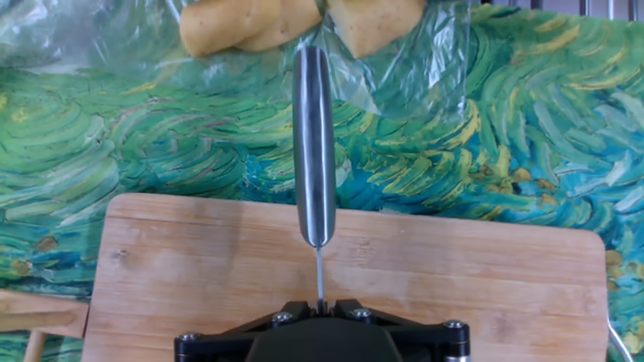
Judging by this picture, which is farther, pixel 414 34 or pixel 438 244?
pixel 414 34

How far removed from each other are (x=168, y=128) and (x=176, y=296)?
121 millimetres

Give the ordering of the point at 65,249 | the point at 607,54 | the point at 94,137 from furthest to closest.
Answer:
the point at 607,54, the point at 94,137, the point at 65,249

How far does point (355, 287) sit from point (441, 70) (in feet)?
0.583

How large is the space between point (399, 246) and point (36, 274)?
239mm

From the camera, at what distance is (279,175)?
0.333 metres

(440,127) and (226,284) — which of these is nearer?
(226,284)

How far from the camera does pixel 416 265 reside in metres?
0.303

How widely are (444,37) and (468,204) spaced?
0.133 metres

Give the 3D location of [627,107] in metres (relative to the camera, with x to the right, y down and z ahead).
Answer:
(0.248, -0.028, 0.357)

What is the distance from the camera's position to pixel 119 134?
347 millimetres

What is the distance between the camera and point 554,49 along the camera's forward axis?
14.64 inches

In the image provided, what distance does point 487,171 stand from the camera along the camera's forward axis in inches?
13.39

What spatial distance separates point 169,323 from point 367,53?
236 mm

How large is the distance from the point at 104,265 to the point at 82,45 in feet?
0.530

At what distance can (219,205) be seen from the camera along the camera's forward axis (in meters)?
0.314

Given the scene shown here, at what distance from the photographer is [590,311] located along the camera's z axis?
29.6 centimetres

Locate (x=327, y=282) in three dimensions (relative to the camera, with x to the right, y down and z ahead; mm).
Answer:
(14, 86, 299)

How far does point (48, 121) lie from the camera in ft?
1.152

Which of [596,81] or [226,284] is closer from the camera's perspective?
[226,284]

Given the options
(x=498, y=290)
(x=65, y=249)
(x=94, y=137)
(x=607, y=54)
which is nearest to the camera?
(x=498, y=290)

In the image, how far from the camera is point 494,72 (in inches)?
14.43

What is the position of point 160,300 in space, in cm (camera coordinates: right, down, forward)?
(-9.0, 9.6, 29.6)
